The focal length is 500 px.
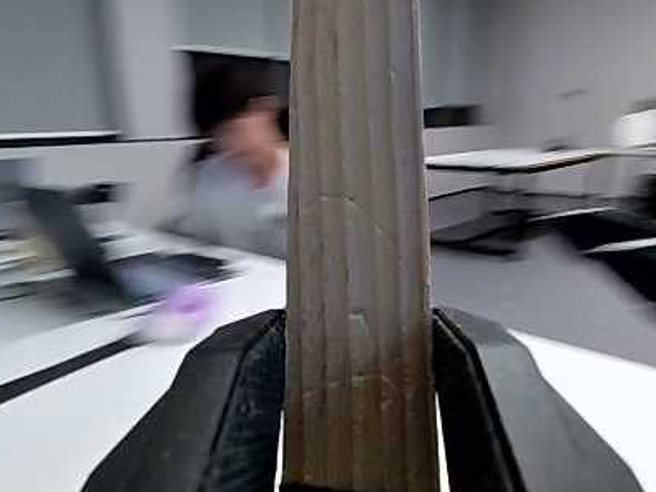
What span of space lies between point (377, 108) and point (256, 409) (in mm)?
62

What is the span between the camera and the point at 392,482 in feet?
0.272

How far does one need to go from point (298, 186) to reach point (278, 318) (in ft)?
0.086

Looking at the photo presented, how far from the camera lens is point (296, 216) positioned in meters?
0.100

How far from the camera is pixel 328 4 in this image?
0.109m

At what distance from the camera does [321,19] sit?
4.25 inches

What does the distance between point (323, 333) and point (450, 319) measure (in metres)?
0.023

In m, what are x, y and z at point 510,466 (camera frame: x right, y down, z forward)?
(0.021, 0.025, 0.055)

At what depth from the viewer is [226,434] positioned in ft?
0.201

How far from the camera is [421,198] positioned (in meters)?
0.098

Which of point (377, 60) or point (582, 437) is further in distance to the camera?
point (377, 60)

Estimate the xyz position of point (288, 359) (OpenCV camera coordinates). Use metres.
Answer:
(-0.007, 0.021, 0.092)

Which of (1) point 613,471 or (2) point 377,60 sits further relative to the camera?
(2) point 377,60

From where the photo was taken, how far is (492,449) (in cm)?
5.8

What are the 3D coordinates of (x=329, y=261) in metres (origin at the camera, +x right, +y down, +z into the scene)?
(0.000, 0.003, 0.095)

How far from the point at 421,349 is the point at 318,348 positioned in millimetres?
19

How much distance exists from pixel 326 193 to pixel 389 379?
3.7 centimetres

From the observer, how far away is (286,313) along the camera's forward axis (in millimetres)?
96

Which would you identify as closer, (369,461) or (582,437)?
(582,437)

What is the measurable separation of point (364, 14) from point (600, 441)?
0.089m

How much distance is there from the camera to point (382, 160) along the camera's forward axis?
0.099 m
